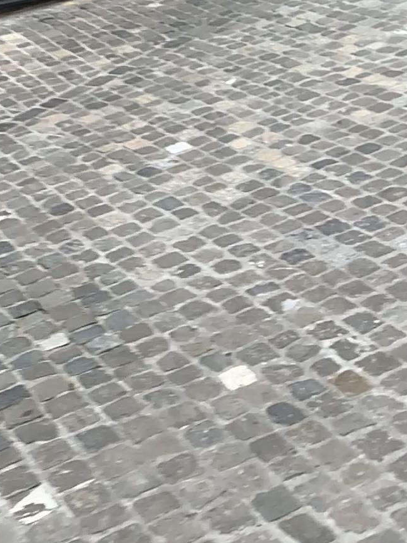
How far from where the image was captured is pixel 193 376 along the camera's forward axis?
8.64 ft

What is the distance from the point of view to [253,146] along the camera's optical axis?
409 centimetres

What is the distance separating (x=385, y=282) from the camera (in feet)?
9.64

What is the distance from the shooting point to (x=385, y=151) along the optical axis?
12.6ft

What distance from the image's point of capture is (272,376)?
258 cm

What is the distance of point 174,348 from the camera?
2.78 m

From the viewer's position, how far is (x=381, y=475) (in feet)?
7.13

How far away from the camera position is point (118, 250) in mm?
3424

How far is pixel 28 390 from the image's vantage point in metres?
2.70

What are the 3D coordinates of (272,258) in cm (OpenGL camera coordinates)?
(22, 4, -319)
